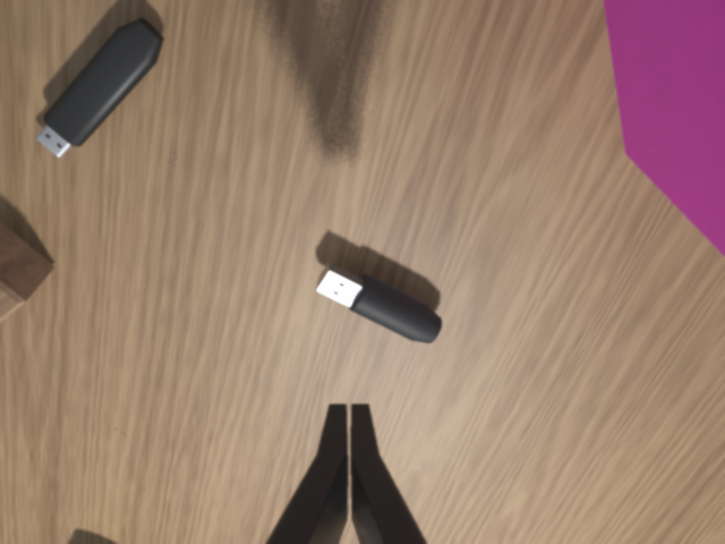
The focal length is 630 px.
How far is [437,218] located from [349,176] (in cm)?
3.0

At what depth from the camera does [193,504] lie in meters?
0.26

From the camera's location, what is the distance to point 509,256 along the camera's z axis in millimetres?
196

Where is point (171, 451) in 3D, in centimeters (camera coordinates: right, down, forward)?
(-7.4, 7.0, 24.3)

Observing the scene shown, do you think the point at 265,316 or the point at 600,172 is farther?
the point at 265,316

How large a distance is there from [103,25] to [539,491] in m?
0.22

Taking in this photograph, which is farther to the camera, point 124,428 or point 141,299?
point 124,428

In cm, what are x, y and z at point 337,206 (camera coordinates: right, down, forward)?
(-0.8, -2.0, 18.8)

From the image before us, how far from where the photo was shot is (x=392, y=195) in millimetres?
185

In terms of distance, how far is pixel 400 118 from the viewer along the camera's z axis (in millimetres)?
173

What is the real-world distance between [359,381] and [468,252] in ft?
0.21

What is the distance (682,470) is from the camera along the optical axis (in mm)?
245

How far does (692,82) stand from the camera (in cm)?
11.8

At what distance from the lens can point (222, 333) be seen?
0.21 m

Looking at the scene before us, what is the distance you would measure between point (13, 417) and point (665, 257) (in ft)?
0.77

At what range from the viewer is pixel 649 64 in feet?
0.45

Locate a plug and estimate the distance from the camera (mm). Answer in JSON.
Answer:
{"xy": [381, 304], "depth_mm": 191}

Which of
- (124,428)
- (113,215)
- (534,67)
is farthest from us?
(124,428)
